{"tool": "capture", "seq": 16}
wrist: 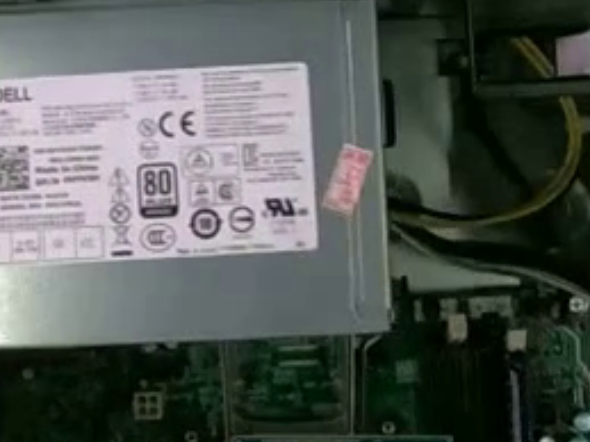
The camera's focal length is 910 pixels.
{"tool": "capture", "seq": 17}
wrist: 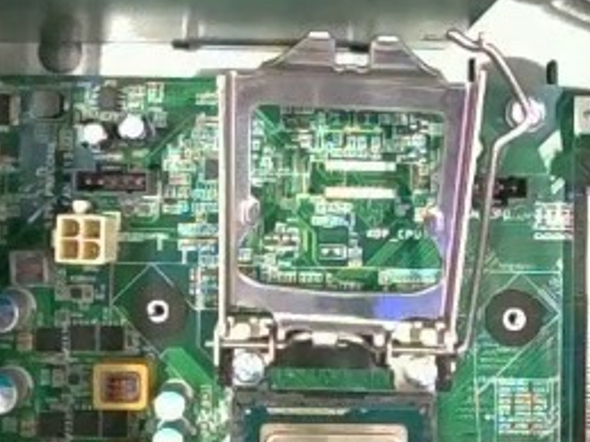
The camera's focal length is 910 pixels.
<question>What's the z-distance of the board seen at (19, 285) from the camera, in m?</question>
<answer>I'd estimate 0.193 meters.</answer>
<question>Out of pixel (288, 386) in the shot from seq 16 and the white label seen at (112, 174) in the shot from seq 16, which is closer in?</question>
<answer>I'd say the white label seen at (112, 174) in the shot from seq 16.</answer>
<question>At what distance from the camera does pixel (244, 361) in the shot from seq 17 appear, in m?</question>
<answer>About 0.191 meters from the camera.</answer>
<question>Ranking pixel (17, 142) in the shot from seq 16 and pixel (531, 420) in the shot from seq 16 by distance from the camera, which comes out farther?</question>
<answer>Pixel (531, 420) in the shot from seq 16 is further.</answer>
